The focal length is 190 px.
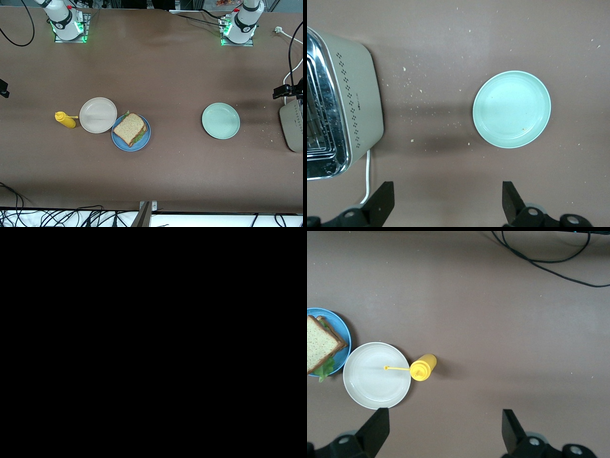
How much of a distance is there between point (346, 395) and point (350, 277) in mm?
357

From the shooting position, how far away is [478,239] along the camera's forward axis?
0.55 m

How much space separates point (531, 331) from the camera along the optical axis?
56.8 cm

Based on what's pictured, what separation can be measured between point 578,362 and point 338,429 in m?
0.76

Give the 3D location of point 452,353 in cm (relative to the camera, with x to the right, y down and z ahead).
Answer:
(-1.8, 2.7, 57.4)

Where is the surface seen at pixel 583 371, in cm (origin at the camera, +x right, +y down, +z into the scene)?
(37.6, 8.3, 57.5)

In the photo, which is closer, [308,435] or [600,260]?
[600,260]

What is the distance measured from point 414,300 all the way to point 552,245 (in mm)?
432

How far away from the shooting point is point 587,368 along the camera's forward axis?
1.885 feet

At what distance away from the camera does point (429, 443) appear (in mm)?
595

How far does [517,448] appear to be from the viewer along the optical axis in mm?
101

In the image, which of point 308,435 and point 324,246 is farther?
point 308,435

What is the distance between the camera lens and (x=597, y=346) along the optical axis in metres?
0.57

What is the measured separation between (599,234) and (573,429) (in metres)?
0.58

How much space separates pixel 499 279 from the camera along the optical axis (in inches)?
22.03

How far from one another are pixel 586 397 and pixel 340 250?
85.5cm

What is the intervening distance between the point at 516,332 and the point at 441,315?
228 mm

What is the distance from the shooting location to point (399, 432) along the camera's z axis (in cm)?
59.4

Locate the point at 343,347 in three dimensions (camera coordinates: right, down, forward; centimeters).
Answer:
(-33.3, 0.9, 55.8)

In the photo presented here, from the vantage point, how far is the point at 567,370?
1.888 feet
